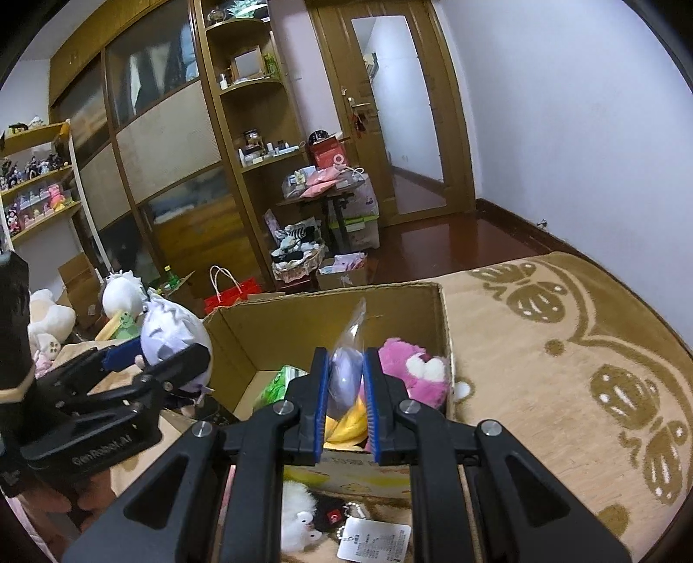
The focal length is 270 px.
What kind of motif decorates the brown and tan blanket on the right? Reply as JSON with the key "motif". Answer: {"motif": "butterflies"}
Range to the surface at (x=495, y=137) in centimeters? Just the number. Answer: 136
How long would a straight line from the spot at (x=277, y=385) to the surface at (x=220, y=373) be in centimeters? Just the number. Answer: 10
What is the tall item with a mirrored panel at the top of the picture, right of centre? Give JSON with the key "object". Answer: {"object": "door"}
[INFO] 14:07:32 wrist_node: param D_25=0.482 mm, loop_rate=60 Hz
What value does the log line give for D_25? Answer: 0.482 mm
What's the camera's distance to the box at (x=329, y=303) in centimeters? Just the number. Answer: 25
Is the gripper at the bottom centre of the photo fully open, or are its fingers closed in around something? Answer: The gripper's fingers are closed in around something.
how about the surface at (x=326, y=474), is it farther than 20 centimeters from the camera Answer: Nope.
